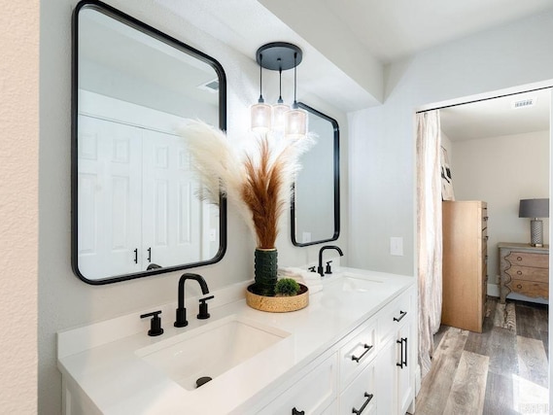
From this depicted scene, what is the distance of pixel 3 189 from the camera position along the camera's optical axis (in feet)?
1.23

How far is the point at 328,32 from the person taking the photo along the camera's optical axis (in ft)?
4.96

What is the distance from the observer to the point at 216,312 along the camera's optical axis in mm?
1192

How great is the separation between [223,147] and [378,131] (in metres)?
1.46

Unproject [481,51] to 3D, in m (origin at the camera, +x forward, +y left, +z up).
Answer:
(1.78, -1.23, 0.93)

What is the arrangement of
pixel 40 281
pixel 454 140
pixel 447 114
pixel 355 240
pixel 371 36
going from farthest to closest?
pixel 454 140 → pixel 447 114 → pixel 355 240 → pixel 371 36 → pixel 40 281

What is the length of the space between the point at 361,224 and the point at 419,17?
134 centimetres

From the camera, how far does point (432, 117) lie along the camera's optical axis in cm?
272

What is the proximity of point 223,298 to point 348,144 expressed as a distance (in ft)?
5.21

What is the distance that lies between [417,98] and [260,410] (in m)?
2.03

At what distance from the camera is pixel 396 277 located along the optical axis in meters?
1.85

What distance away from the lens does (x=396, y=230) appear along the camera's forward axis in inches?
81.9

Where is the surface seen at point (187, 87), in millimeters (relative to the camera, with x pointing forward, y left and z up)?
(1204, 374, 498)

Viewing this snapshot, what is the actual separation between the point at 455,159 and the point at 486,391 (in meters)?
3.07

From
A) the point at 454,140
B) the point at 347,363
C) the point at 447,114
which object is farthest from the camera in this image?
the point at 454,140

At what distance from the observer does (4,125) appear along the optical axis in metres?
0.38

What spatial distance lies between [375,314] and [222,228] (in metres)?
0.79

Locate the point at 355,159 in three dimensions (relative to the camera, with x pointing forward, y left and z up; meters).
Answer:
(2.27, -0.61, 0.37)

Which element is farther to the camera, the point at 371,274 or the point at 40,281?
the point at 371,274

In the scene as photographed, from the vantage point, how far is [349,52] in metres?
1.72

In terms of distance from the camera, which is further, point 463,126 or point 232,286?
point 463,126

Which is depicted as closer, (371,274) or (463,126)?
(371,274)

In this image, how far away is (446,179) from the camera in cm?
347
